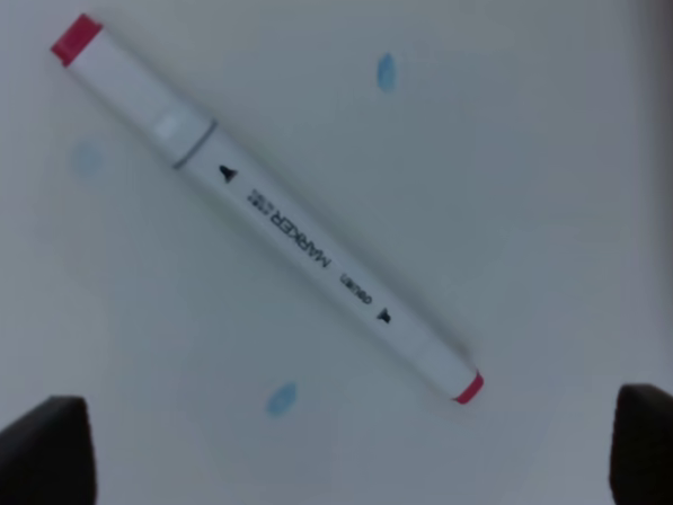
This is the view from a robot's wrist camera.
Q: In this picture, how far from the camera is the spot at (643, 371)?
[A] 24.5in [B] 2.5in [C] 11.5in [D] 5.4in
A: [C]
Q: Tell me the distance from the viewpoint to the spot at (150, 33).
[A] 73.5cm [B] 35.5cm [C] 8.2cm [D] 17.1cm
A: [D]
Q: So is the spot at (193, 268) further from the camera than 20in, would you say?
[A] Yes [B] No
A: [B]
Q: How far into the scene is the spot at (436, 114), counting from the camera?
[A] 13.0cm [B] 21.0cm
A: [B]
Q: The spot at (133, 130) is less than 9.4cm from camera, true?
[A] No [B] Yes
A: [A]
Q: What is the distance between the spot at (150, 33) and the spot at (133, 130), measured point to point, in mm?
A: 25mm
